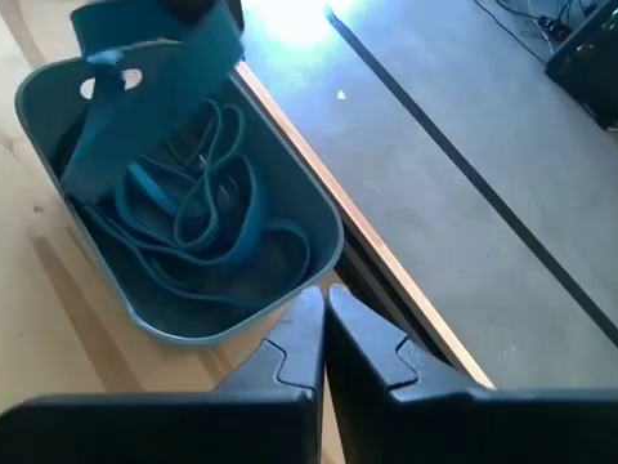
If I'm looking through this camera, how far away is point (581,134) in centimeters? Approximately 211.6 cm.
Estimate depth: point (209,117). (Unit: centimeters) Approximately 24.3 cm.
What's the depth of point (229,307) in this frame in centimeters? Approximately 20.5 cm.
